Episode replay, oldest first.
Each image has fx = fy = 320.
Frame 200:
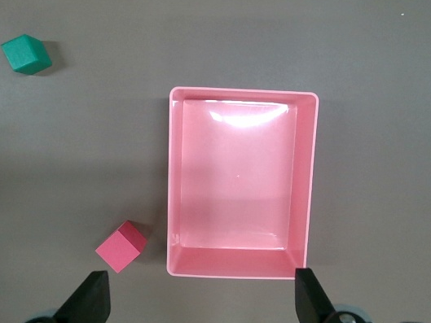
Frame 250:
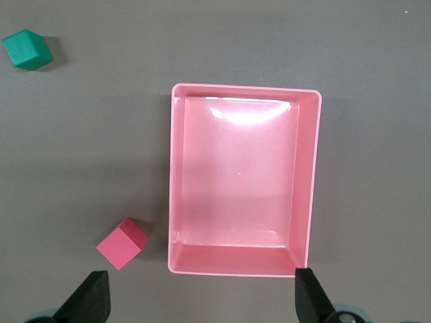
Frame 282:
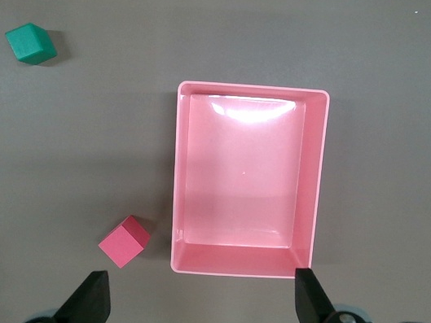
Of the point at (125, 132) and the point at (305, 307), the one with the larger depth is the point at (125, 132).
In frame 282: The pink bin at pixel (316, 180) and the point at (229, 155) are 0.171 metres apart.
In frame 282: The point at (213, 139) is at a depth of 0.603 metres.
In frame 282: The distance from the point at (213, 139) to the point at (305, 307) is 0.485 metres.
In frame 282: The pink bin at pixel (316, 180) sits 0.524 metres from the camera.
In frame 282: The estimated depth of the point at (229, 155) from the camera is 0.608 metres.
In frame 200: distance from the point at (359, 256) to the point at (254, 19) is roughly 0.517 metres
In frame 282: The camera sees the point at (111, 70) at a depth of 0.588 metres.
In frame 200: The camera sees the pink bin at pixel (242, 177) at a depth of 0.620 metres.
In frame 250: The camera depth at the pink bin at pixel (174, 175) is 0.546 metres.
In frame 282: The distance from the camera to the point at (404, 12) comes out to 0.562 metres.
